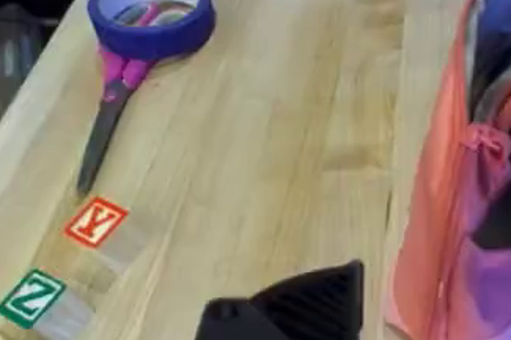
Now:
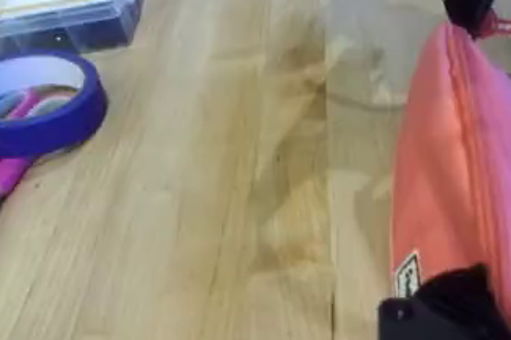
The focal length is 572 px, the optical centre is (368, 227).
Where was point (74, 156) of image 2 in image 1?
[187, 63]
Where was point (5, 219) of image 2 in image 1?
[131, 109]
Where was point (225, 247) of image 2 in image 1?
[306, 149]
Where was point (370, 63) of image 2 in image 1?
[445, 1]
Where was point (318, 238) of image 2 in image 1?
[383, 148]
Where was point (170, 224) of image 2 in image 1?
[262, 125]
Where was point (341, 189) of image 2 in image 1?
[407, 110]
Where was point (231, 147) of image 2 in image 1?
[317, 66]
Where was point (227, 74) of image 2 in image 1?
[318, 2]
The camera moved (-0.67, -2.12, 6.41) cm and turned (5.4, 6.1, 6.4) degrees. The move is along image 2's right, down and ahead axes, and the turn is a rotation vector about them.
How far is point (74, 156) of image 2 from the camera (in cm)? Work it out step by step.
Match in image 1: (187, 63)
Lens distortion: small
Corrected for the turn = (187, 63) rotated by (-5.4, -6.1, -6.4) degrees = (107, 139)
Disparity in x = 107 − 74 = 33 px
Pixels from centre = 107 − 368 = -261 px
Depth = (focal length × move right − pixels from centre × move ahead) ÷ disparity = (572 × (-0.67) − (-261) × 6.41) ÷ 33 = (-383.24 − (-1673.01)) ÷ 33 = 1289.77 ÷ 33 = 39.1 cm
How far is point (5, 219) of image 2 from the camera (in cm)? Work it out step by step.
Match in image 1: (131, 109)
Lens distortion: small
Corrected for the turn = (131, 109) rotated by (-5.4, -6.1, -6.4) degrees = (50, 191)
Disparity in x = 50 − 5 = 45 px
Pixels from centre = 50 − 368 = -318 px
Depth = (focal length × move right − pixels from centre × move ahead) ÷ disparity = (572 × (-0.67) − (-318) × 6.41) ÷ 45 = (-383.24 − (-2038.38)) ÷ 45 = 1655.14 ÷ 45 = 36.8 cm
